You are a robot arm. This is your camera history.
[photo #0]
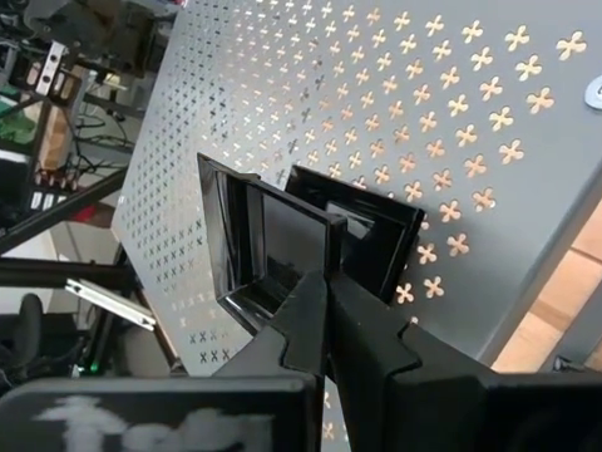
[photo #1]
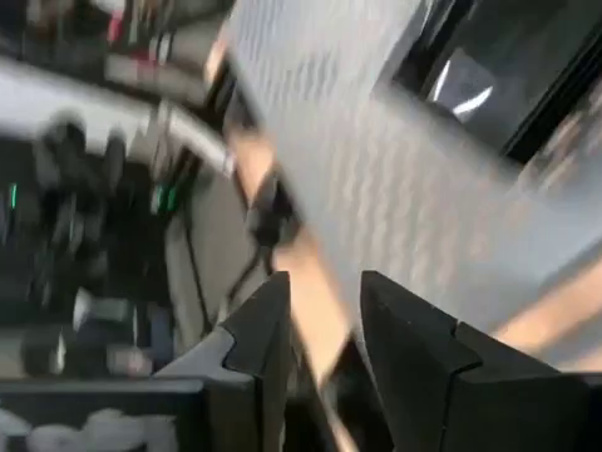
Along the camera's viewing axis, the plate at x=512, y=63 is 4.9 inches out.
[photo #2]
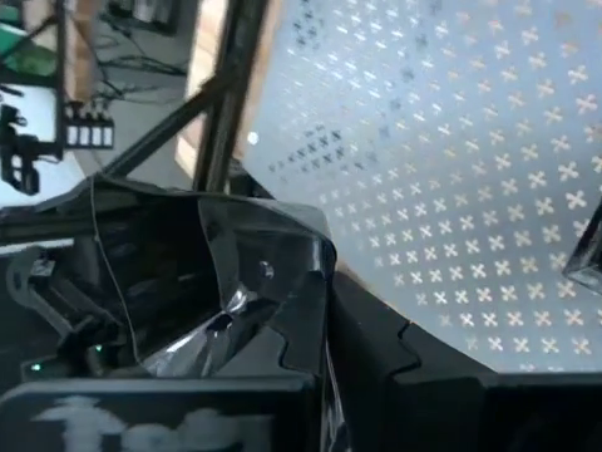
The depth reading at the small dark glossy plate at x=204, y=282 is 6.2 inches.
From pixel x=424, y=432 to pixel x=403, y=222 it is 14.3 inches.
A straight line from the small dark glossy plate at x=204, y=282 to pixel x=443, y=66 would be 11.9 inches long.
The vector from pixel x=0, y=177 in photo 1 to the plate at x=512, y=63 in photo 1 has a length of 136.0 inches.
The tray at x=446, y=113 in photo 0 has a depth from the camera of 5.5 inches.
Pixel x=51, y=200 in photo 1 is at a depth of 26.3 inches.
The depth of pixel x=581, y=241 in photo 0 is 9.3 inches.
